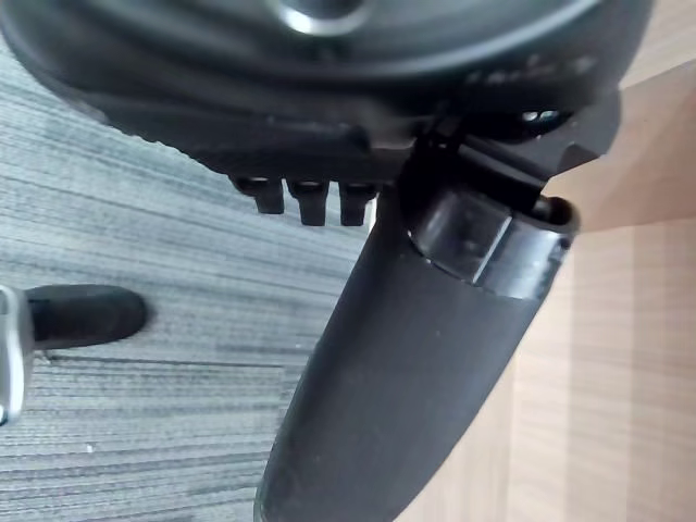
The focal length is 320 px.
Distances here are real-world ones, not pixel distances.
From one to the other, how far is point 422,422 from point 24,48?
75mm

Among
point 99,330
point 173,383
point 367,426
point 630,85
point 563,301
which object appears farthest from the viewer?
point 563,301

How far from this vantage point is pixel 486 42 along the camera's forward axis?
3.7 centimetres

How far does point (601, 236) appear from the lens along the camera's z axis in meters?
0.576

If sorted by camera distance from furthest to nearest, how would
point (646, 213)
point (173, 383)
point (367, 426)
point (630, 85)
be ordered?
1. point (646, 213)
2. point (173, 383)
3. point (630, 85)
4. point (367, 426)

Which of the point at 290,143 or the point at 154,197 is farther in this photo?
the point at 154,197

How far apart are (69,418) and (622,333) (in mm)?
776

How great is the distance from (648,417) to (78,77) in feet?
2.248

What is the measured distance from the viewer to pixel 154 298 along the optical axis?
1.366ft

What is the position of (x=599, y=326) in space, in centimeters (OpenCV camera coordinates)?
(41.2, 8.1, 55.6)

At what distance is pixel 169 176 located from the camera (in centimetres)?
43.3

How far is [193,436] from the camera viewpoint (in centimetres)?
42.8

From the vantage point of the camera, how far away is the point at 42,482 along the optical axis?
0.349 meters

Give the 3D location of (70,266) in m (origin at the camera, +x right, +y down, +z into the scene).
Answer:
(-0.333, -0.014, 0.375)

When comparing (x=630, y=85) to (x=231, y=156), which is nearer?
(x=231, y=156)

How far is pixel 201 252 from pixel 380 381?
456 mm

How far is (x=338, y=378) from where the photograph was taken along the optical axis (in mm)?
55

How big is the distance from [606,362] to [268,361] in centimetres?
55.0

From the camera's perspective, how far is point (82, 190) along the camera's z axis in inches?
15.15

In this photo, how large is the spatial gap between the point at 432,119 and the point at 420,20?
0.59 inches

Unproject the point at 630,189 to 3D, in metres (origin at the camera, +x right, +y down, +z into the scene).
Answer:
(0.355, -0.118, 0.424)

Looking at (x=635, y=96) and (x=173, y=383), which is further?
(x=173, y=383)

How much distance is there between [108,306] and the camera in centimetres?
37.7
